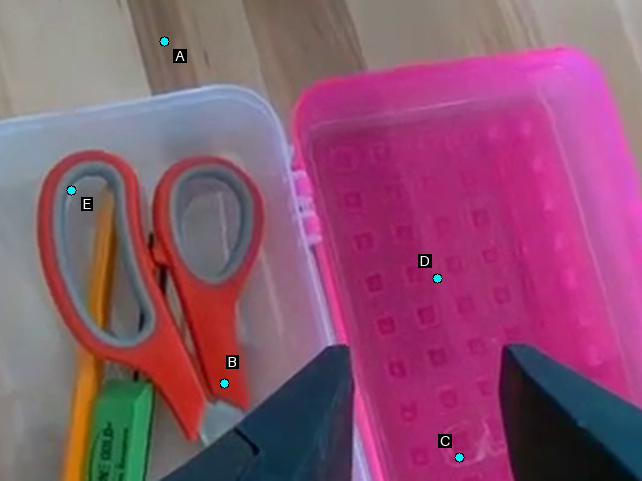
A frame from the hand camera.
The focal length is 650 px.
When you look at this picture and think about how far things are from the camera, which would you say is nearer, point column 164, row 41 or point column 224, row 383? point column 224, row 383
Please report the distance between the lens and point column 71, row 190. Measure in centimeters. 23.1
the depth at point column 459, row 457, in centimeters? 25.0
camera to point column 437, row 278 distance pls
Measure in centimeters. 26.3
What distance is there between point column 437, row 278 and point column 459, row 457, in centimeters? 7.1
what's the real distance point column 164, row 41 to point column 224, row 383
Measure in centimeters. 13.9
